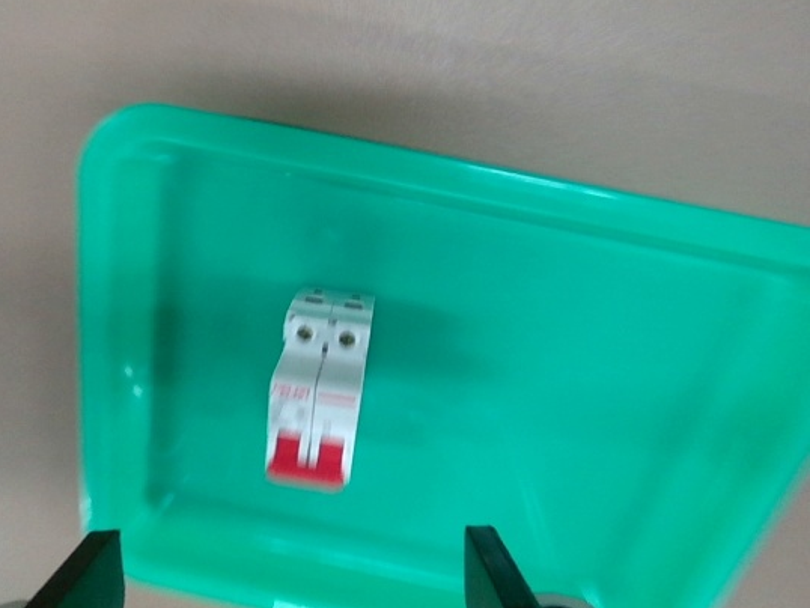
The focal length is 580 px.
Question: What move do the gripper fingers need, in their own frame, to reach the green tray near [587, 380], in millimeters?
Answer: right by 135, up by 20, forward by 117

